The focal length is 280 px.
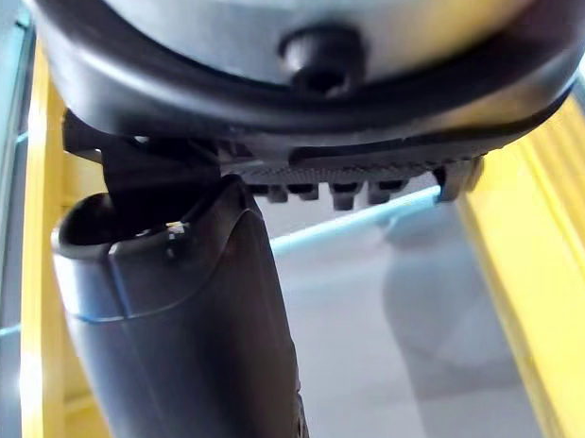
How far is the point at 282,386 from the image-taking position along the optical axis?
7.6 cm

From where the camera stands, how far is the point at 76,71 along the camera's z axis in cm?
5.5

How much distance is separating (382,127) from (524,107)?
3.0cm

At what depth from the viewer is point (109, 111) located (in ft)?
0.195

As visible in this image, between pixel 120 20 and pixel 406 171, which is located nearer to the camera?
pixel 120 20

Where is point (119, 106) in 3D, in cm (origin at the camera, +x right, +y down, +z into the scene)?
(-3.5, -2.3, 5.8)

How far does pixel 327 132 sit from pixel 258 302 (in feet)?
0.147

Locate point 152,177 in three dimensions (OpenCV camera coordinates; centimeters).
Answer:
(-3.3, -1.0, 6.8)

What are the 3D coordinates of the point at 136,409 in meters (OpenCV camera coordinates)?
(-0.033, 0.041, 0.060)

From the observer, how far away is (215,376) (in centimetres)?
6.0

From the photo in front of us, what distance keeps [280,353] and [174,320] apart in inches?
1.33

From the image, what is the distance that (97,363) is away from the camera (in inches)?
2.32

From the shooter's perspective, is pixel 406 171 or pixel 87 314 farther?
pixel 406 171

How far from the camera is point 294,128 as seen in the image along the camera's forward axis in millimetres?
59

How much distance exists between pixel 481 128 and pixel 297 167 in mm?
43

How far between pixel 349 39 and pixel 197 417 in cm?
8.0

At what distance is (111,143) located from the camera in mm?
68

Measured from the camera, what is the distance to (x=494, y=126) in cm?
6.2

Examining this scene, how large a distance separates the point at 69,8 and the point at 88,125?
2.3 cm

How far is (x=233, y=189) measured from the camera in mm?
71
